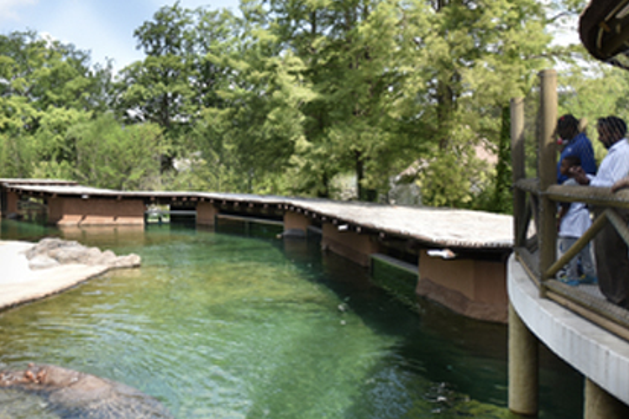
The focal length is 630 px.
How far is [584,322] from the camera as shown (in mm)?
4391

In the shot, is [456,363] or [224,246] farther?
[224,246]

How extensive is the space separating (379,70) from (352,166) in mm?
4711

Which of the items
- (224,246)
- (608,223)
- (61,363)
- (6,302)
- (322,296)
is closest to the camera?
(608,223)

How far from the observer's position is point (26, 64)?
43703 mm

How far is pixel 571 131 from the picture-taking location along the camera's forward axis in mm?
5948

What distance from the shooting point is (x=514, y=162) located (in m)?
7.32

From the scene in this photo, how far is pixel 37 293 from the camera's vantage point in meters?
11.9

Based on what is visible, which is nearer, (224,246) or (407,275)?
(407,275)

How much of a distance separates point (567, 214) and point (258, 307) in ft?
23.6

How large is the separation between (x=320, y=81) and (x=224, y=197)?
5867mm

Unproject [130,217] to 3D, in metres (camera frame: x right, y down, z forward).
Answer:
(-8.19, 0.34, 27.08)

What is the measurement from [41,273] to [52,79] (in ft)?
112

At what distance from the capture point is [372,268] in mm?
16674

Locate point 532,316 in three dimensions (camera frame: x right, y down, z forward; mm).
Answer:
(1587, 800, 5244)

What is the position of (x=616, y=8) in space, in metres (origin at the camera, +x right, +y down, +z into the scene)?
(2.71, -1.87, 6.51)

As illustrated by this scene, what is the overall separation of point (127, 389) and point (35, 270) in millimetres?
8481

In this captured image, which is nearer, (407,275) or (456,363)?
(456,363)

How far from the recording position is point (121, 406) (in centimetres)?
698

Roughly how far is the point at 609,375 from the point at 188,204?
29623mm

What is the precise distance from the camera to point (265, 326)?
11067 millimetres

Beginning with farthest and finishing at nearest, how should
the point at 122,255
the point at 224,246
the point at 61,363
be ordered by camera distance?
the point at 224,246, the point at 122,255, the point at 61,363

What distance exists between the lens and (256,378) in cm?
843
